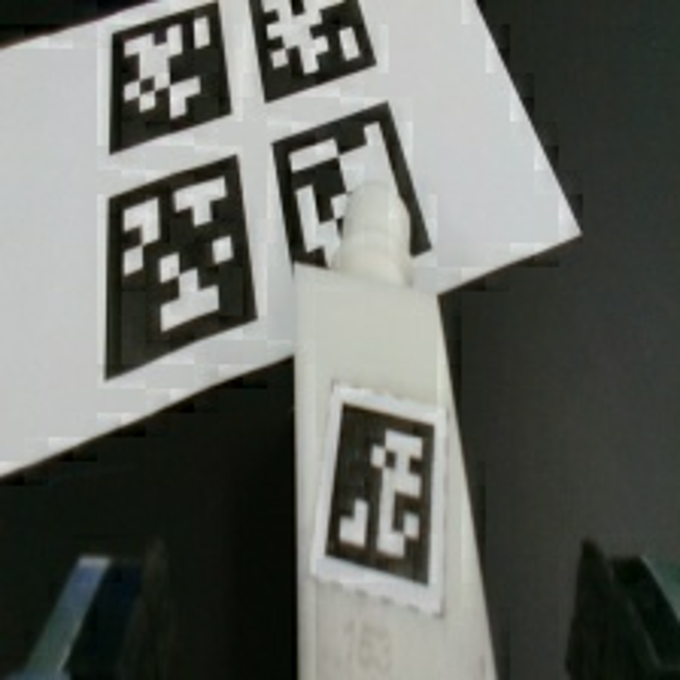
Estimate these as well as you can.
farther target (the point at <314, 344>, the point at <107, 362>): point at <107, 362>
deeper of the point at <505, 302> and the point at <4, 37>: point at <4, 37>
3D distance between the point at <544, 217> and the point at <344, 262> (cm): 8.2
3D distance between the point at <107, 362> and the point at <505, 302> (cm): 12.7
